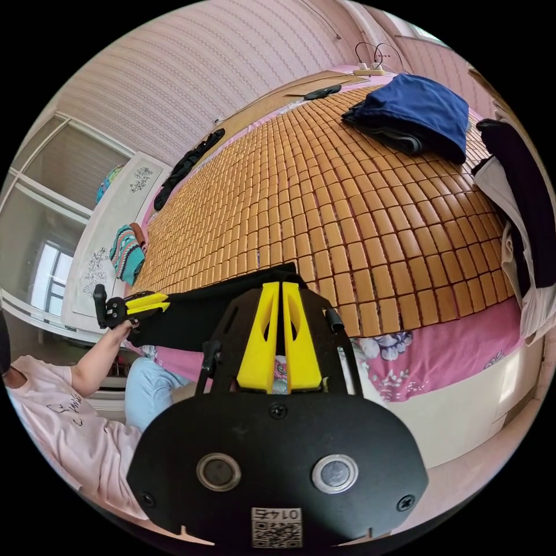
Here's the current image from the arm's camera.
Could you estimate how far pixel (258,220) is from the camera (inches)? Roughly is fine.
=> That's 11 inches.
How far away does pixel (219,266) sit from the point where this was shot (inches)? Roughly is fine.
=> About 12 inches.
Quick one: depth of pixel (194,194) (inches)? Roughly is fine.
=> Looks like 20 inches.
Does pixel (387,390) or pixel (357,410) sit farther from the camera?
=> Pixel (387,390) is the farther one.
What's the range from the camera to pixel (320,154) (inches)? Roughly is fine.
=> Estimated at 10 inches.
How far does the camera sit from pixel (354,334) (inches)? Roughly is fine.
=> 6 inches from the camera.
